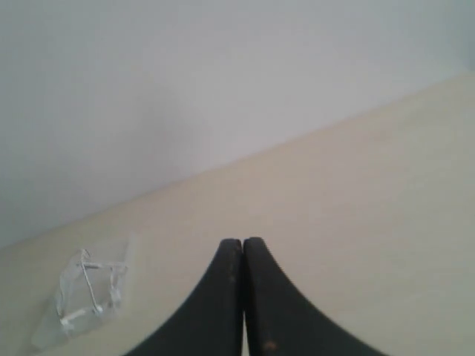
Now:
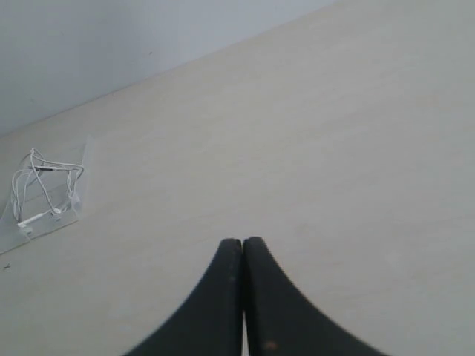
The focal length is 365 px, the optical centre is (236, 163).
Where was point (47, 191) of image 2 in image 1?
[91, 288]
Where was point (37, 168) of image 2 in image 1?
[84, 265]
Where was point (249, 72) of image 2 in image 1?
[283, 173]
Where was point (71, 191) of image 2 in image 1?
[113, 288]
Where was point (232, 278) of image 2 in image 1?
on the gripper
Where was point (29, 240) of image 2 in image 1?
[69, 339]
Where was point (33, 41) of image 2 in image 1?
[92, 148]
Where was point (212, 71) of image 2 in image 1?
[248, 172]
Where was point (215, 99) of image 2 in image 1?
[251, 199]
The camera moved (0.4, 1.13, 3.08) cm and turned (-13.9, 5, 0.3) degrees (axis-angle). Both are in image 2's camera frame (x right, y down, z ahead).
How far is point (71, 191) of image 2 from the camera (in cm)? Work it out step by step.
In image 1: (113, 288)
Lens distortion: small
Corrected for the turn = (113, 288) rotated by (13.9, -5, -0.3) degrees = (84, 198)
Disparity in x = 84 − 71 = 13 px
Pixels from centre = 84 − 236 = -152 px
Depth = (focal length × move right − pixels from centre × move ahead) ÷ disparity = (365 × 0.4 − (-152) × 3.08) ÷ 13 = (146 − (-468.16)) ÷ 13 = 614.16 ÷ 13 = 47.2 cm
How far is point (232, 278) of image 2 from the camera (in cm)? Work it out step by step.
In image 1: it moves with the camera, so can't triangulate
Depth ≈ 9.0 cm
